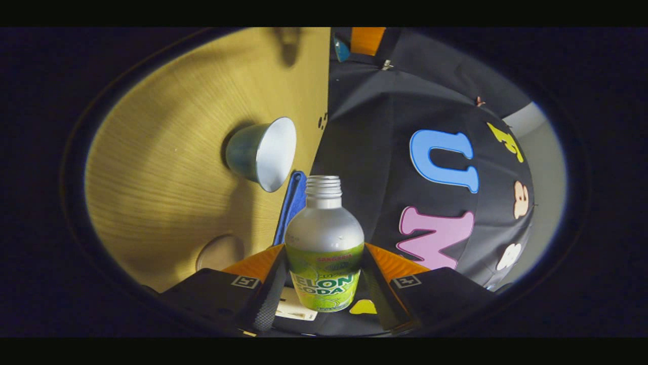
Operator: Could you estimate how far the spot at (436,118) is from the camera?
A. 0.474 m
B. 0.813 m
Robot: A
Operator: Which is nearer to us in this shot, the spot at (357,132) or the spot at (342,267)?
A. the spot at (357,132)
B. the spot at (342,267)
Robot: B
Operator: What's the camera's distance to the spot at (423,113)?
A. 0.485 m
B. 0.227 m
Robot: A
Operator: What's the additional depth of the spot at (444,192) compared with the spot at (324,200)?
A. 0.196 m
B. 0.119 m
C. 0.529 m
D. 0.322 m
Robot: D
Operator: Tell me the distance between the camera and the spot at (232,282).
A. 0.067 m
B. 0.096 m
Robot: A
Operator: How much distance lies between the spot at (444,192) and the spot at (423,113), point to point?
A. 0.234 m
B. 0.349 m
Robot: B
